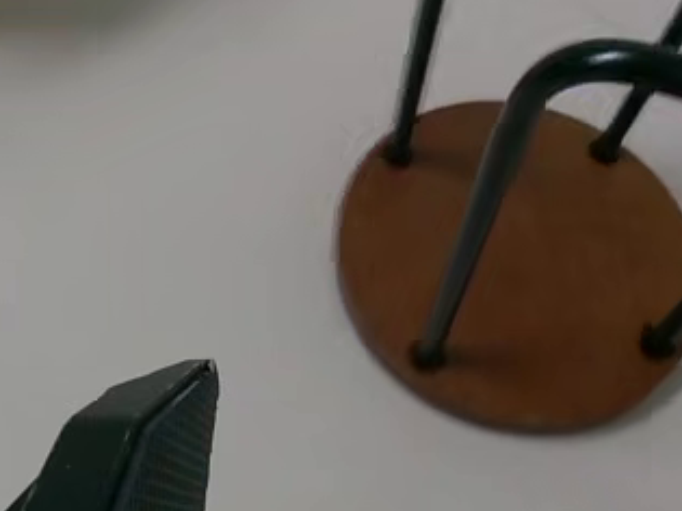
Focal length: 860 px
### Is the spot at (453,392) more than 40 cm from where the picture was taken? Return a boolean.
False

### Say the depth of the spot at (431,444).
About 21.5 cm

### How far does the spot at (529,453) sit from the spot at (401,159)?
About 9.0 cm

